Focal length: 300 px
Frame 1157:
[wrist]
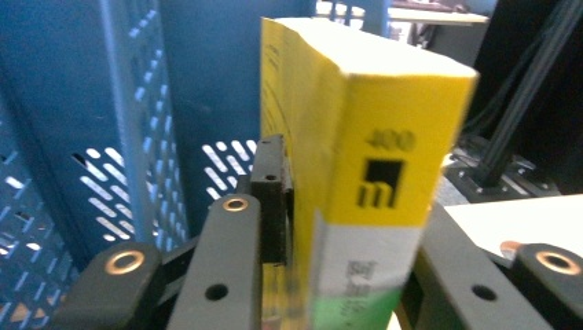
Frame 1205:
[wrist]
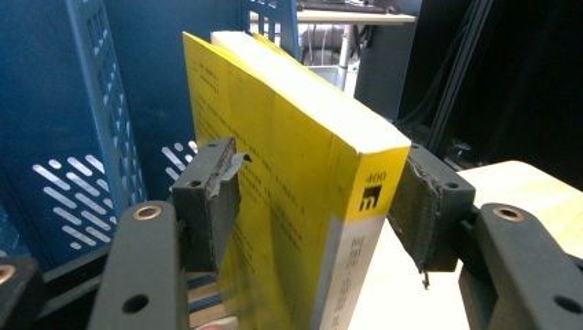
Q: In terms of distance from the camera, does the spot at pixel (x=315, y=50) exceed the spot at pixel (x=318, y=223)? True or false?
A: True.
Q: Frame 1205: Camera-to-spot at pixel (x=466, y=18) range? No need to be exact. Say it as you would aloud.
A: One hundred thirty-two centimetres.
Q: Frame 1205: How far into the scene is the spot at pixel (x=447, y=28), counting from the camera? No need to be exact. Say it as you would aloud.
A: One hundred forty centimetres.
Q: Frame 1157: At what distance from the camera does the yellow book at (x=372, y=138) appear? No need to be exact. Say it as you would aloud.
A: Four centimetres.
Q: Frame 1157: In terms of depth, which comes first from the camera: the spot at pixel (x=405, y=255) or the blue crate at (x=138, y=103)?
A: The spot at pixel (x=405, y=255).
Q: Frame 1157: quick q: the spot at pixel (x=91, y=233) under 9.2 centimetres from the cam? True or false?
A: False.
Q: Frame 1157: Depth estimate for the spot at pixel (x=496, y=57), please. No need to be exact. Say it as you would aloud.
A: One hundred thirty-five centimetres.
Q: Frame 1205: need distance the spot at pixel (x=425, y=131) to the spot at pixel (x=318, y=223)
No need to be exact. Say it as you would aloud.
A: One hundred eighty centimetres.
